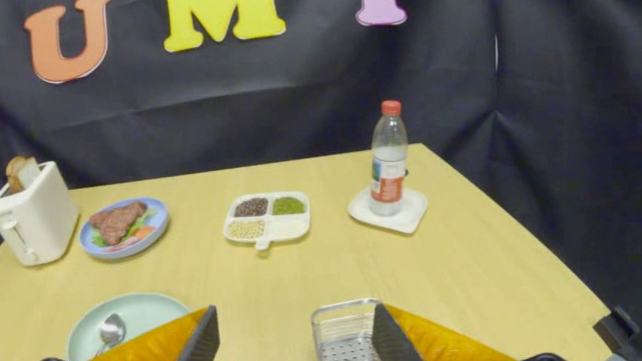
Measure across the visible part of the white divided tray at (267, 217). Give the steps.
Real size ≈ 15.9 cm
Opposite edges: (224, 225), (310, 218)
Size in the image = √((310 − 224)² + (225 − 218)²) = 86 px
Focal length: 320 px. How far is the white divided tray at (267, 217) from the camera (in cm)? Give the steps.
Distance = focal length × real size / size in the image = 320 × 15.9 / 86 = 59.2 cm
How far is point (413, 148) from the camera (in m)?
0.875
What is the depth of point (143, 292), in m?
0.425
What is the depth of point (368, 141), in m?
1.022
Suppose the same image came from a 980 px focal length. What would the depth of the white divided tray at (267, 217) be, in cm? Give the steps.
Distance = focal length × real size / size in the image = 980 × 15.9 / 86 = 181.2 cm
